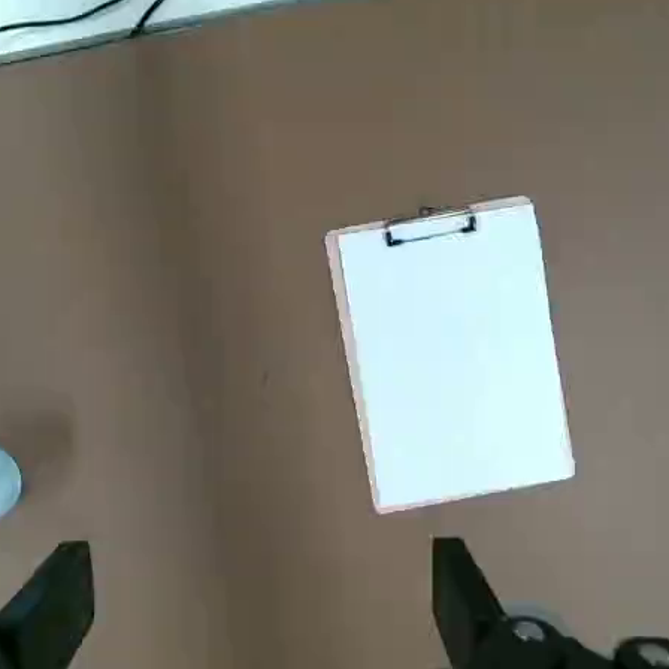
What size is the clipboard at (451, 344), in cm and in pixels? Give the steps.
True size ≈ 31.5 cm
Endpoints: (426, 207), (479, 494)
Apparent size = √((479 - 426)² + (494 - 207)²) = 292 px
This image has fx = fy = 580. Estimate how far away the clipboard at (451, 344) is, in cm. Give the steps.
Distance from the camera = focal length · true size / apparent size = 580 · 31.5 / 292 = 62.6 cm
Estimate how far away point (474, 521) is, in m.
0.629
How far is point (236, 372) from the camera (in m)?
0.623
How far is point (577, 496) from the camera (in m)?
0.629
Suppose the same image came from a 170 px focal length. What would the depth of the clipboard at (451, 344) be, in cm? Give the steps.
Distance from the camera = focal length · true size / apparent size = 170 · 31.5 / 292 = 18.3 cm
